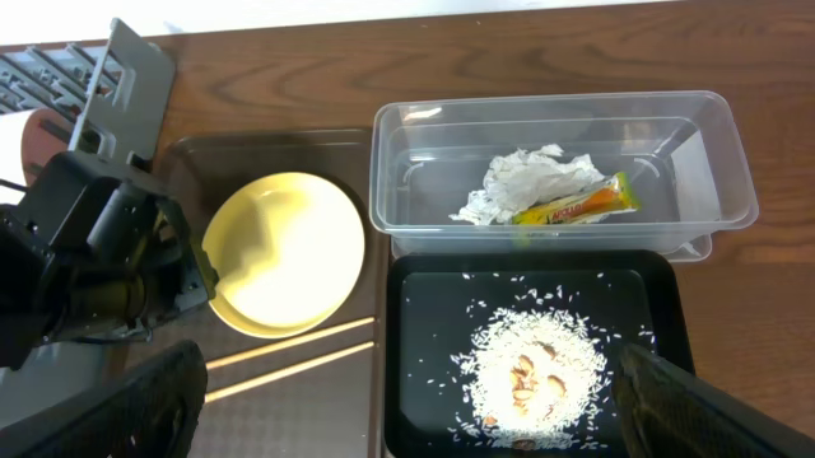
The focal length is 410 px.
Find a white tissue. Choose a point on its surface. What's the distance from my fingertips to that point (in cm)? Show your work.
Where the fingertips would meet: pixel (403, 378), depth ≈ 9.5 cm
White tissue: pixel (527, 178), depth ≈ 44.0 cm
Forward = object depth − fingertip depth = 44.0 − 9.5 = 34.5 cm
Right of the fingertips ≈ 13.2 cm
Down from the fingertips ≈ -8.6 cm
Straight-line distance = √(forward² + right² + down²) = √(34.5² + 13.2² + (-8.6)²) = 37.9 cm
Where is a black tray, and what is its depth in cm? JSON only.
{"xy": [627, 298], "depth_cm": 41.0}
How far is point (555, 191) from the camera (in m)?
0.44
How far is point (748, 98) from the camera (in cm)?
47.2
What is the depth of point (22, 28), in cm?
59.9
